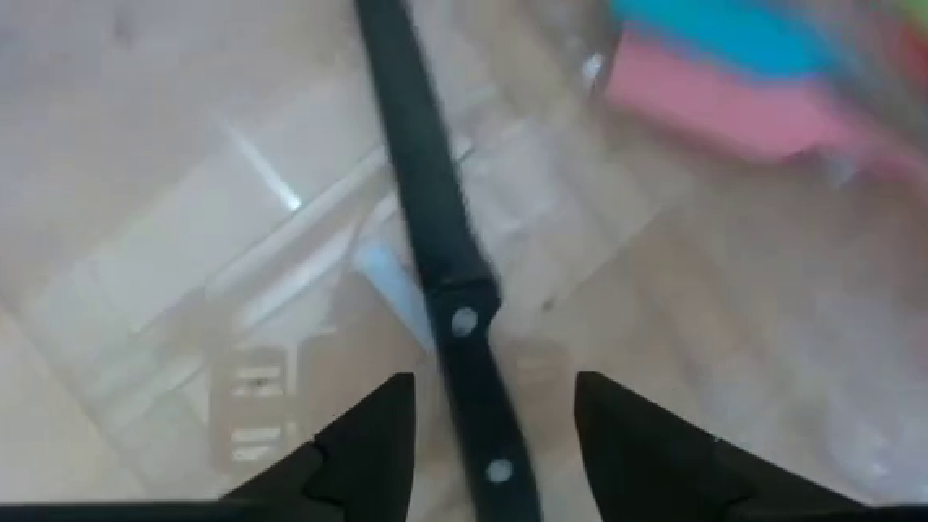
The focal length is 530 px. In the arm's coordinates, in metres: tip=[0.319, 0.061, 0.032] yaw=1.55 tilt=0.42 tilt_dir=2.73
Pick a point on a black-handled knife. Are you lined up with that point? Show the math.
Black-handled knife: at (439, 278)
Where the gripper would land: (462, 375)
Error right in the image ~ -0.007 m
Error up in the image ~ 0.025 m
Image right, in the arm's axes = (cos(yaw), sin(yaw)) = (cos(1.55), sin(1.55)) = (0.021, 1.000)
Image up, in the arm's axes = (-sin(yaw), cos(yaw)) = (-1.000, 0.021)
Move = error right * image right + error up * image up = -0.007 * (0.021, 1.000) + 0.025 * (-1.000, 0.021) = (-0.025, -0.006) m
Goal = tip + move = (0.319, 0.061) + (-0.025, -0.006) = (0.294, 0.055) m
Length of the move = sqrt((-0.025)**2 + (-0.006)**2) = 0.026 m
Lined up (within 0.02 m)? 0.026 >= 0.02, so no
